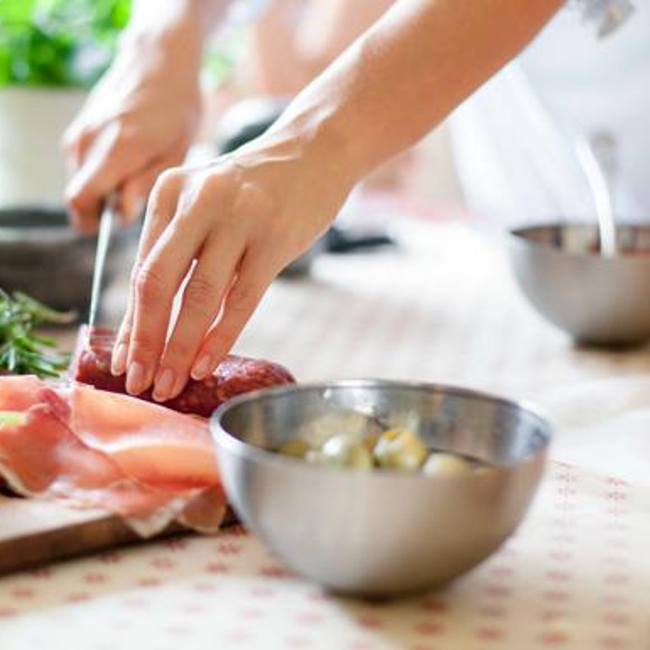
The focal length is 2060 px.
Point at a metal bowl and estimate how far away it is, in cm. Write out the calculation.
Pixel: (380, 502)
Edges: (225, 482), (536, 488)
Apparent span = √((536 - 225)² + (488 - 482)²) = 311 px
Actual span ≈ 12.9 cm
Distance = focal length · actual span / apparent span = 2060 · 12.9 / 311 = 85.4 cm
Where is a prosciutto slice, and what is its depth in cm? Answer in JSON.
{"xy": [102, 455], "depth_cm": 95.4}
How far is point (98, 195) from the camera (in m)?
1.307
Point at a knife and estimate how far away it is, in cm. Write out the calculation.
Pixel: (100, 257)
Edges: (88, 335), (113, 193)
Apparent span = √((113 - 88)² + (335 - 193)²) = 144 px
Actual span ≈ 9.0 cm
Distance = focal length · actual span / apparent span = 2060 · 9.0 / 144 = 128.8 cm
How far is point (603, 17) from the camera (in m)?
1.334
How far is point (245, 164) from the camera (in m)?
1.022
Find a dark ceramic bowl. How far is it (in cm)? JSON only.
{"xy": [27, 252], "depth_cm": 129.2}
